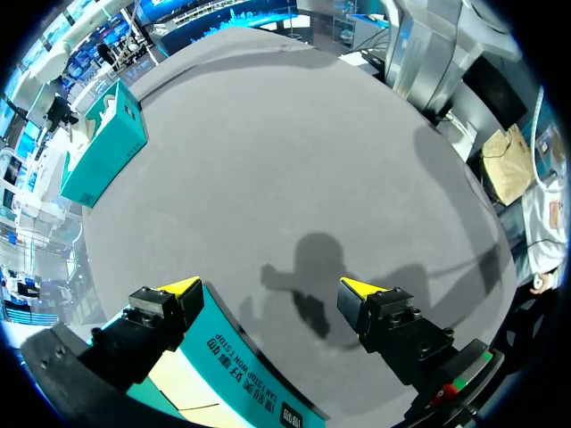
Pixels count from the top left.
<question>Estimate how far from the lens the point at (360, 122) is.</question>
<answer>33.4 cm</answer>
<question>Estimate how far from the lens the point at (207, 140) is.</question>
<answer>36.4 cm</answer>
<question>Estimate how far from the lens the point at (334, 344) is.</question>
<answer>23.6 cm</answer>
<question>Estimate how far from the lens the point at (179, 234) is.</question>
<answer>31.3 cm</answer>
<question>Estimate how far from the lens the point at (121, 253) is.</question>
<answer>31.8 cm</answer>
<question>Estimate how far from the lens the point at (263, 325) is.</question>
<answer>25.8 cm</answer>
